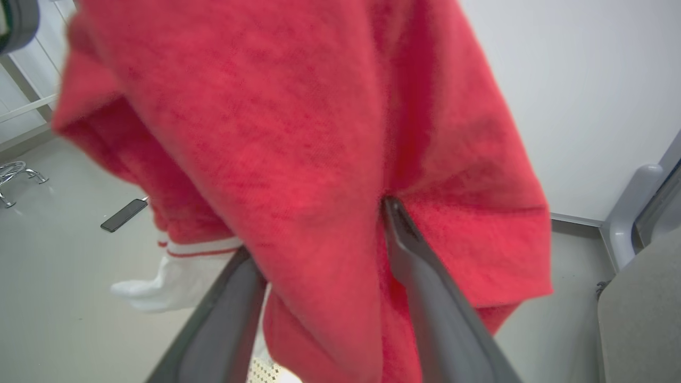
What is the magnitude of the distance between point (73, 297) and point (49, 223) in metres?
0.576

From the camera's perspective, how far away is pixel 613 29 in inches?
14.68

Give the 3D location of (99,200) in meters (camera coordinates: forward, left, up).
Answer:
(1.103, 1.050, -0.049)

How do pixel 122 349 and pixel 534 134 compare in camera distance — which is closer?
pixel 534 134

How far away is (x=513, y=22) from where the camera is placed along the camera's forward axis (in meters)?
0.425

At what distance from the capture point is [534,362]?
1.470ft

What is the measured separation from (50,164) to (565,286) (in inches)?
97.62

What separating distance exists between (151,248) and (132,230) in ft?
0.555

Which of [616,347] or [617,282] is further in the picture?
[617,282]

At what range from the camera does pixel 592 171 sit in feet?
1.674

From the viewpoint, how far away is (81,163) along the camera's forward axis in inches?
56.71

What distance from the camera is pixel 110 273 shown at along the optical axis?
77.0cm

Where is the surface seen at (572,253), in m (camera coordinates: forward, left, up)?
(0.599, -0.561, -0.153)

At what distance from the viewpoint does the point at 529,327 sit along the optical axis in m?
0.494

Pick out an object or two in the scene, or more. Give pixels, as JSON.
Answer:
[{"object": "white striped cuff", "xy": [186, 266]}]

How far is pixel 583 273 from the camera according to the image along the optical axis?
1.832 ft

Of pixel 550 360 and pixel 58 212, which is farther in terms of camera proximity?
pixel 58 212

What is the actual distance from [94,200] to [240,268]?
1480mm
